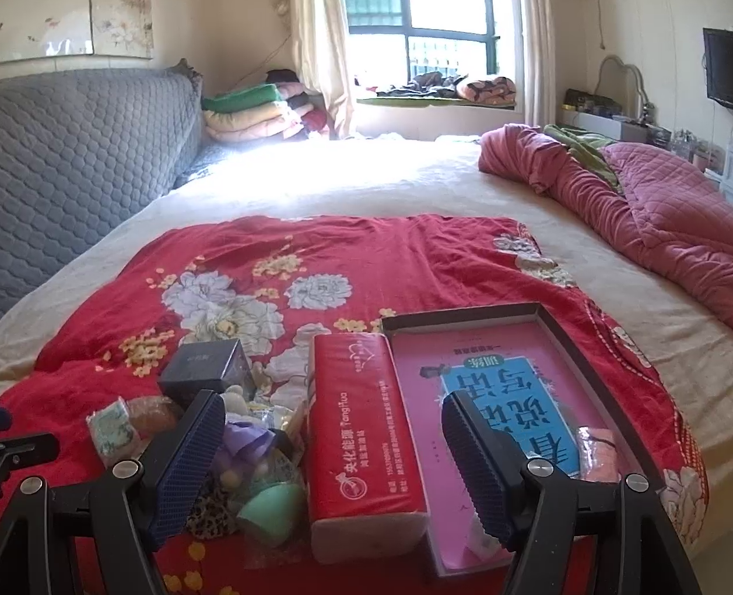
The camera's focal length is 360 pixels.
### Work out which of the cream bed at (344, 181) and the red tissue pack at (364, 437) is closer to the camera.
The closer one is the red tissue pack.

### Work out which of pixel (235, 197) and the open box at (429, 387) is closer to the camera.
The closer one is the open box at (429, 387).

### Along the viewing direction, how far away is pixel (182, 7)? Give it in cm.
159.8 cm.

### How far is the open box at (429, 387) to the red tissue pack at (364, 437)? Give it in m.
It comes to 0.155 m.

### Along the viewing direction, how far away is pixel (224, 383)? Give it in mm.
I'd estimate 303 mm.

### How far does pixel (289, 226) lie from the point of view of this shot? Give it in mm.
Looks like 725 mm.

